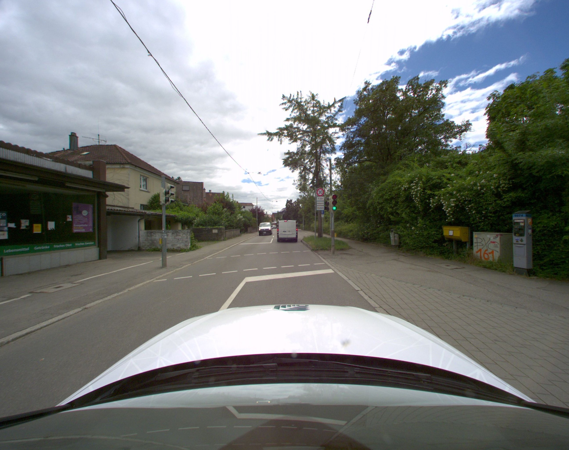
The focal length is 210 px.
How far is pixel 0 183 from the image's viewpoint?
650cm

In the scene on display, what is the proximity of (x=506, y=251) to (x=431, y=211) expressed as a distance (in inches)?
131

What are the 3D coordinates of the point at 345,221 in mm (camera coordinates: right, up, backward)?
(6813, 232, -25601)

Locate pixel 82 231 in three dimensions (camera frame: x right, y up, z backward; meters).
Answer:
(-8.65, -0.32, -8.96)

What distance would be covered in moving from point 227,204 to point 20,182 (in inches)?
835

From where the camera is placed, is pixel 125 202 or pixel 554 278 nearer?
pixel 554 278

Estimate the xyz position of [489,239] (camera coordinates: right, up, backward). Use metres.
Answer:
(6.91, -0.53, -7.33)

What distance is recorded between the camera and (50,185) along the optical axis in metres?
7.80

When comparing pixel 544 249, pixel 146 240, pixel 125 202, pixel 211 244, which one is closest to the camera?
pixel 544 249

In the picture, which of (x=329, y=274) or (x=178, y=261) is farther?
(x=178, y=261)

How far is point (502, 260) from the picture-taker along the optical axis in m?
6.89

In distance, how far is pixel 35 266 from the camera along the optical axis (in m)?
7.26

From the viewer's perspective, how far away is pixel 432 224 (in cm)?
964

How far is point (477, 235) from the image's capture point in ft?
25.5

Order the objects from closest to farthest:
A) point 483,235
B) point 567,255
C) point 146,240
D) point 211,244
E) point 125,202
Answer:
point 567,255 < point 483,235 < point 146,240 < point 211,244 < point 125,202

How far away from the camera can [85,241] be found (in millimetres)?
9657

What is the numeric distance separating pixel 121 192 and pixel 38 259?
366cm

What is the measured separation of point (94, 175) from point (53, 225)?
2828 millimetres

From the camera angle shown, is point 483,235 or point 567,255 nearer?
point 567,255

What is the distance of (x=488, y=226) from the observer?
788 centimetres

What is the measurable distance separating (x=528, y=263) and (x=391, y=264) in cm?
370

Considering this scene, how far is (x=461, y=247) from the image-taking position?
918 cm

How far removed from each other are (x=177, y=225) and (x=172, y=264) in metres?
10.7
